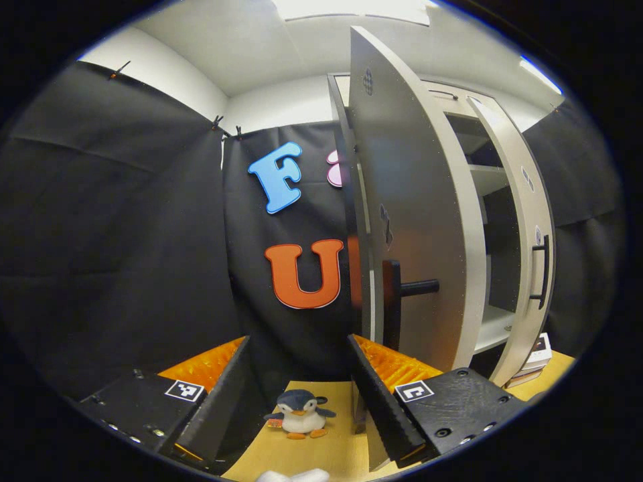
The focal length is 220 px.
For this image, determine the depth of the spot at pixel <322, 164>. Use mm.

989 millimetres

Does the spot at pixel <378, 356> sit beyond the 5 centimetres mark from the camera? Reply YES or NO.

YES

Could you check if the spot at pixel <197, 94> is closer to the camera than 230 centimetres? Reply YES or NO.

YES

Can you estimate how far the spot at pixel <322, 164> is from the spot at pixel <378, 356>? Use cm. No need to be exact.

101 centimetres

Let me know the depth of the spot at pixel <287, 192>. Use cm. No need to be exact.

99 centimetres

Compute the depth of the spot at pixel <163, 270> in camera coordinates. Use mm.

576 millimetres

